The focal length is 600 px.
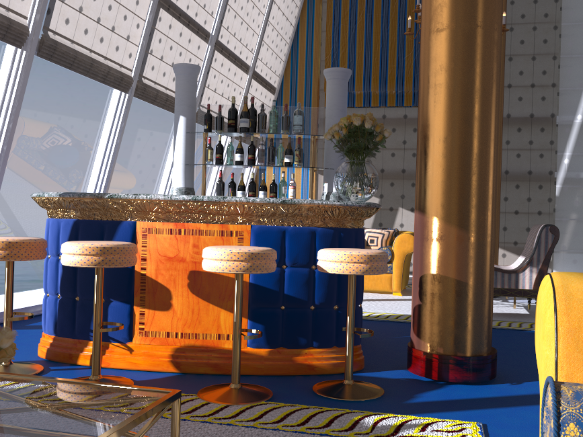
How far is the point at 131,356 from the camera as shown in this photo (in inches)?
143

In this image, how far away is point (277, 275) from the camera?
359cm

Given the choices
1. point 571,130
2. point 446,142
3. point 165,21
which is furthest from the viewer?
point 571,130

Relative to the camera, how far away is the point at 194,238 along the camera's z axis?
142 inches

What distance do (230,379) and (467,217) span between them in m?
1.68

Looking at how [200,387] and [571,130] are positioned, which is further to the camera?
[571,130]

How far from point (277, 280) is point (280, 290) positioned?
0.06 meters

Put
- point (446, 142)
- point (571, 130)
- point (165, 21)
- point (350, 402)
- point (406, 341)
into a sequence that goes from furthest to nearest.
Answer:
point (571, 130), point (165, 21), point (406, 341), point (446, 142), point (350, 402)

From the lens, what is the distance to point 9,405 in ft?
5.99

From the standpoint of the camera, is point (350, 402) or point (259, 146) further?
point (259, 146)

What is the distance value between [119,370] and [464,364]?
2061mm

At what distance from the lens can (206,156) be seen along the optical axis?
190 inches

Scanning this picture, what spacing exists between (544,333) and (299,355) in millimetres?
2421

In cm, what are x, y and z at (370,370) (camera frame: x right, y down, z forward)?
(51, 97, 379)

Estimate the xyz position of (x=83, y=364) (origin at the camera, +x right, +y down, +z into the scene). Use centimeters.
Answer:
(-127, 90, 369)

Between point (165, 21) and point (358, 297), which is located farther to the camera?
point (165, 21)

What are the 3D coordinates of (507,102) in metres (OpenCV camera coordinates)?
(3.44, -1.85, 9.43)

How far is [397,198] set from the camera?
985cm

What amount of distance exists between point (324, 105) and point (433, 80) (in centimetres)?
667

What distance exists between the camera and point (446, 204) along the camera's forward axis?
11.5ft

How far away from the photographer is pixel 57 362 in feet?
12.4

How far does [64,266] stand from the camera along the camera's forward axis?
3781mm

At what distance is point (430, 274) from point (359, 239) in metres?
0.49
